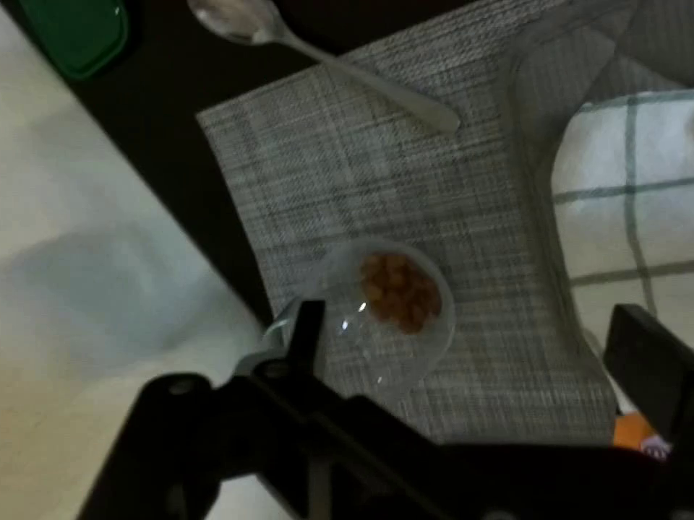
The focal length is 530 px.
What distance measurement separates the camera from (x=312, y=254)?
37.0 cm

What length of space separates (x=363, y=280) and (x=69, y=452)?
200 mm

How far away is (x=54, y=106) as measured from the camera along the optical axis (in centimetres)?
41.0

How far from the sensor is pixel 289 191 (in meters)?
0.356

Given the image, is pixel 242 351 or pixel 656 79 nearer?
pixel 656 79

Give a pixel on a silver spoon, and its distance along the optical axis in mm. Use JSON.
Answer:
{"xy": [373, 81], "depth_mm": 294}

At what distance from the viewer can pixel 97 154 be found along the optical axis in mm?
415

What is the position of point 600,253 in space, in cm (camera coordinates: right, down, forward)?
(10.8, -0.3, 22.3)

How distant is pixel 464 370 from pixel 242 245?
0.186 m

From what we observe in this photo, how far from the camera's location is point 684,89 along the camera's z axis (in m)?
0.218

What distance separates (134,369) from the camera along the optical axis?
0.356m

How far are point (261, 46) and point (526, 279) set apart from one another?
0.685ft

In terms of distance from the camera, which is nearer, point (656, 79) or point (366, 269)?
point (656, 79)

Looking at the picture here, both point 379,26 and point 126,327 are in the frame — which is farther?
point 126,327

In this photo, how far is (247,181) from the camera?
0.371 meters

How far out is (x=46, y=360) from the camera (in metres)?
0.322

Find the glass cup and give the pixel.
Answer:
(367,354)

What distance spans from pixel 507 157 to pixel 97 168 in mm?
304

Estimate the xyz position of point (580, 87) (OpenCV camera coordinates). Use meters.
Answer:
(0.107, -0.079, 0.239)
